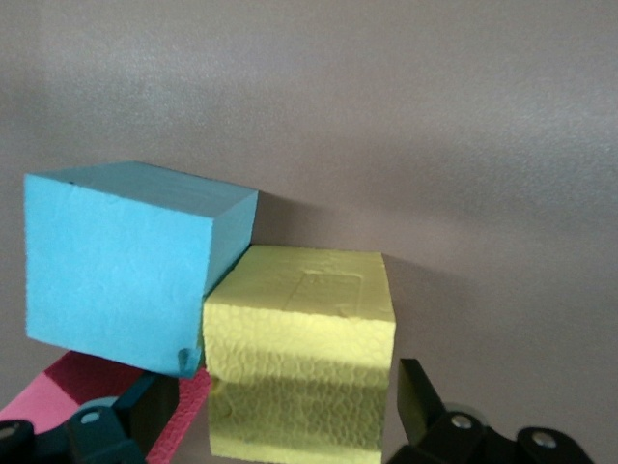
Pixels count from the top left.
Input: From where this photo was taken, how far away is the yellow block near [299, 329]? Measure in centimetres. A rough figure will do. Leave out the unit.
Output: 11
Input: how far left or right do the fingers have to go to be in line with the crimson block near [72, 382]
Measure in centimetres. A rough figure will do.
Output: left: 8
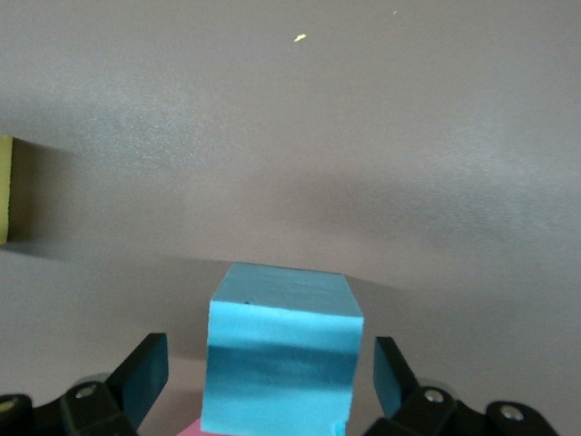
Input: From where this photo was taken, how far away is the blue block near [280, 359]? Measure in centimetres. A rough figure will do. Leave out the unit.
Output: 14
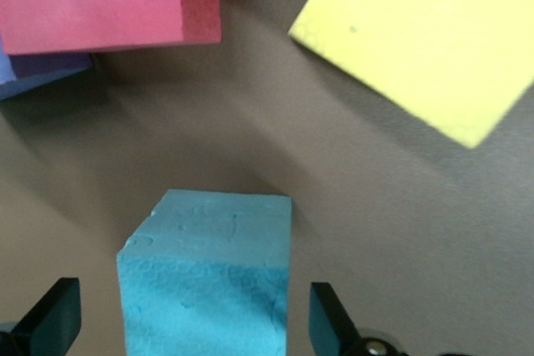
Input: From where this photo was taken, how far away is the light blue cube near [207, 301]? Measure in centimetres. A rough figure will do. Leave out the unit.
Output: 13
